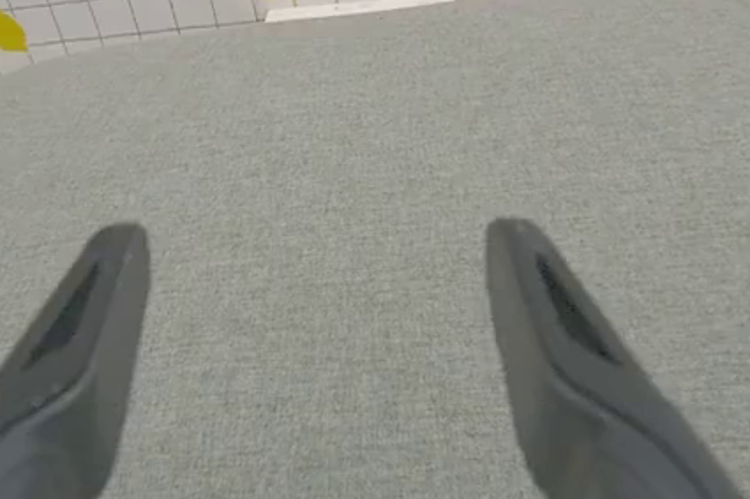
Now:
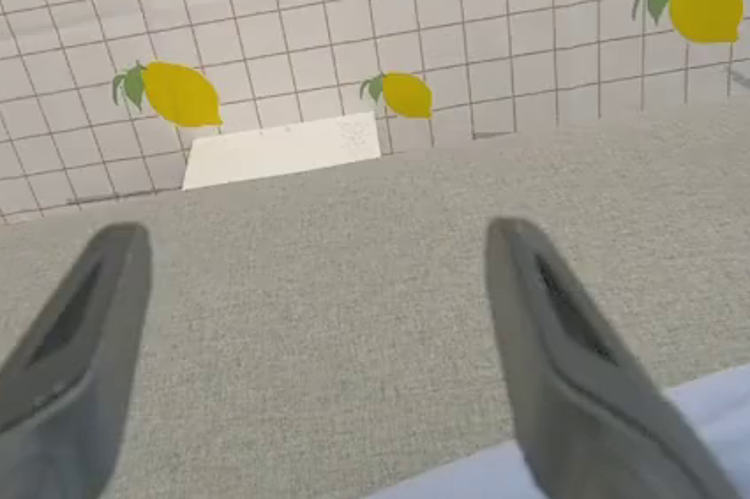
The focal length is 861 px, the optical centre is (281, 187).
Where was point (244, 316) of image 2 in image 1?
[310, 125]
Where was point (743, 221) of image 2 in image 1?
out of view
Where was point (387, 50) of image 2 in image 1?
out of view
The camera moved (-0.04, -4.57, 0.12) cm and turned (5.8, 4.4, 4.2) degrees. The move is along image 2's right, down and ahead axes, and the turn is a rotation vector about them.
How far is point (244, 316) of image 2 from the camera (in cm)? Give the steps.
In image 1: (310, 125)
Lens distortion: small
With the camera's turn undone = (310, 125) rotated by (-5.8, -4.4, -4.2) degrees = (242, 213)
Disparity in y = 213 - 316 = -103 px
Pixels from centre = 213 - 187 = 26 px
Depth = (focal length * move down - pixels from centre * move ahead) / disparity = (861 * (-4.57) - 26 * 0.12) / (-103) = (-3934.77 - 3.12) / (-103) = -3937.89 / (-103) = 38.2 cm
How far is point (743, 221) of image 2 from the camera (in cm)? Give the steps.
In image 1: out of view, so can't triangulate
Depth by eye ~ 36.2 cm
